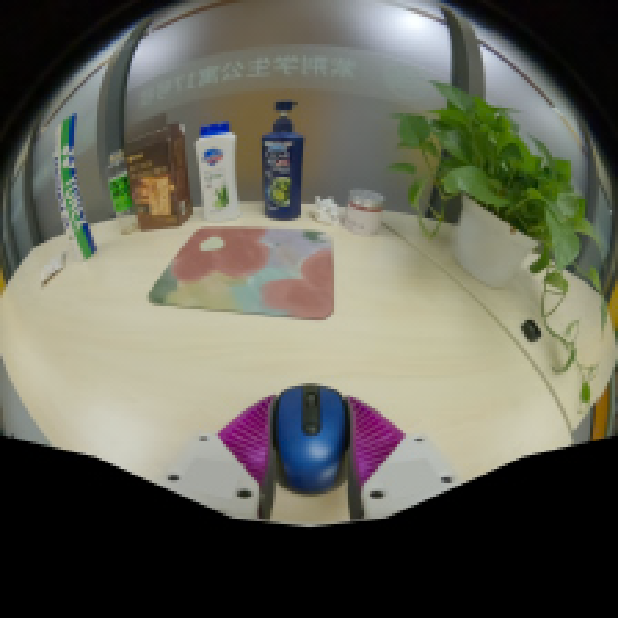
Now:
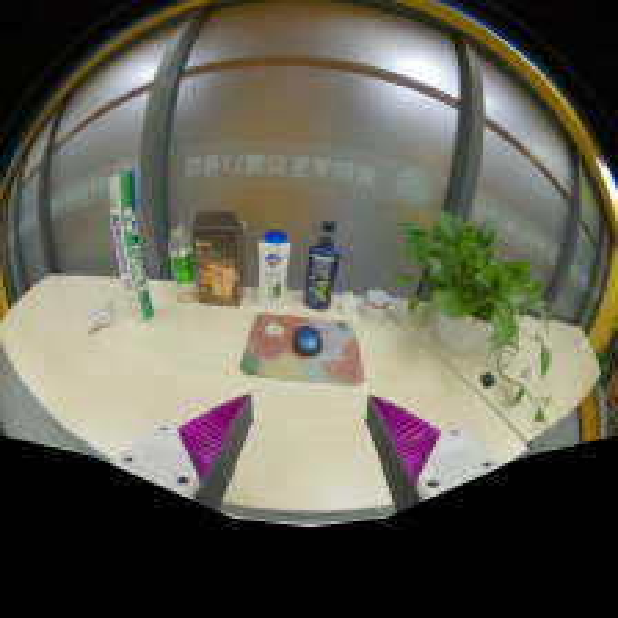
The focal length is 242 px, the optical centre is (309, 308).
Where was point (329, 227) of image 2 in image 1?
[286, 106]
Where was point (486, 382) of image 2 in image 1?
[530, 332]
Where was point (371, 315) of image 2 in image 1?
[357, 223]
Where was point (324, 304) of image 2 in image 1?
[289, 211]
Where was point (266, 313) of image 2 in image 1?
[209, 227]
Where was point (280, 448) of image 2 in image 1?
[162, 422]
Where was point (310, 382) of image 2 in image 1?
[237, 312]
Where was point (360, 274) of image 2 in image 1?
[349, 184]
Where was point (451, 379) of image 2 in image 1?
[482, 322]
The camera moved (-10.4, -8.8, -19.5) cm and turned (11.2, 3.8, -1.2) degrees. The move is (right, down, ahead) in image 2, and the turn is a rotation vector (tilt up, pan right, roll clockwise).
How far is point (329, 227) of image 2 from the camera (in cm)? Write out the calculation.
Match in image 1: (286, 106)
Lens distortion: too large to triangulate
Depth ~ 54.7 cm
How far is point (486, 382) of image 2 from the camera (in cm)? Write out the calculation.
Match in image 1: (530, 332)
Lens distortion: too large to triangulate
Depth ~ 47.0 cm
